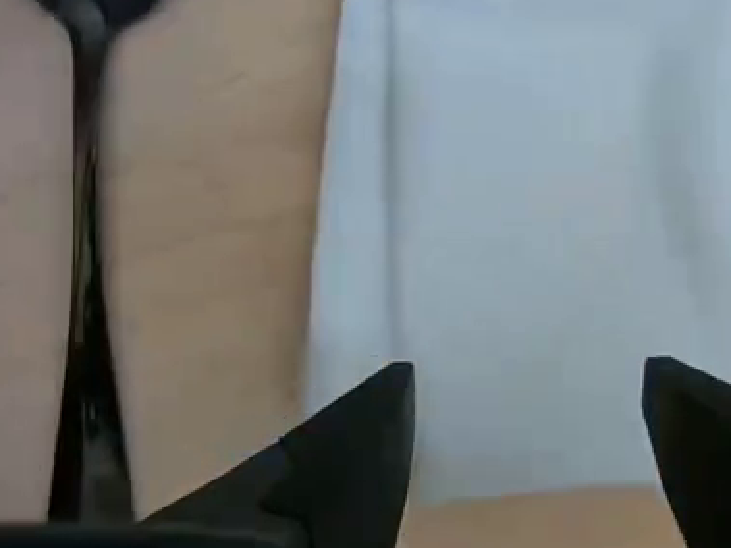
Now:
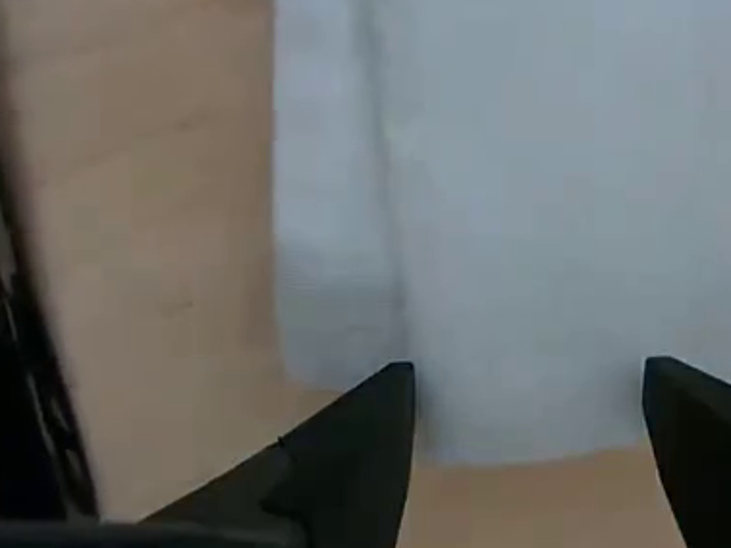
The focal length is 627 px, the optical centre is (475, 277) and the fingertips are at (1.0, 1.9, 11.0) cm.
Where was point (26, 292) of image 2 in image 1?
[100, 330]
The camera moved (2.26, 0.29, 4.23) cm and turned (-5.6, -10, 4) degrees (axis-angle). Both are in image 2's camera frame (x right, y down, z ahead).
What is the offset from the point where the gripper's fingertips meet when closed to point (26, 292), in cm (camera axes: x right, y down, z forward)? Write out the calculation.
Match in image 1: (100, 330)
Lens distortion: small
Corrected for the turn = (100, 330) rotated by (5.6, 10, -4) degrees = (239, 287)
Parallax in x = 239 - 26 = 213 px
Pixels from centre = 239 - 475 = -236 px
Depth = (focal length · move right - pixels from centre · move ahead) / parallax = (627 · 2.26 - (-236) · 4.23) / 213 = (1417.02 - (-998.28)) / 213 = 2415.3 / 213 = 11.3 cm
Right of the camera = (x - centre x) · depth / focal length = (26 - 475) · 11.3 / 627 = -8.1 cm
Down from the camera = (y - centre y) · depth / focal length = (292 - 277) · 11.3 / 627 = 0.3 cm
Offset = (right, down, depth) - fingertips = (-8.1, 0.3, 11.3) - (1.0, 1.9, 11.0) = (-9.1, -1.6, 0.3) cm
If I closed now, would that point be between the fingertips? no
